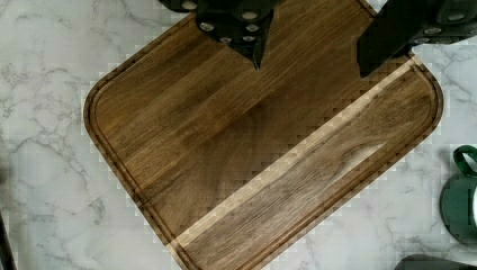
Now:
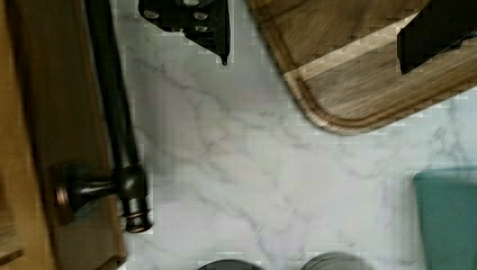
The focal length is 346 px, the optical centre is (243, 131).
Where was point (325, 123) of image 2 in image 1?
out of view
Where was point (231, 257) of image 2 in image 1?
out of view
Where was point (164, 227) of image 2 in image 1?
out of view
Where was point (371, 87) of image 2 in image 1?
[237, 241]
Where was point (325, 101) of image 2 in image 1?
[203, 262]
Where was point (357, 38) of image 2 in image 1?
[218, 204]
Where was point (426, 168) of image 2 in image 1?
out of view
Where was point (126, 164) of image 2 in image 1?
out of view
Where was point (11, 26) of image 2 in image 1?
out of view
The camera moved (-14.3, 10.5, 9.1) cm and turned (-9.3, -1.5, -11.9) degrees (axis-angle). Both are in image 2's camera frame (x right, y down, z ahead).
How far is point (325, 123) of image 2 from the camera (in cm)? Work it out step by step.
Same point in image 1: out of view, so can't triangulate
Estimated depth: about 34.4 cm
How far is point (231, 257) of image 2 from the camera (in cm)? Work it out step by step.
Same point in image 1: out of view, so can't triangulate
Estimated depth: about 36.7 cm
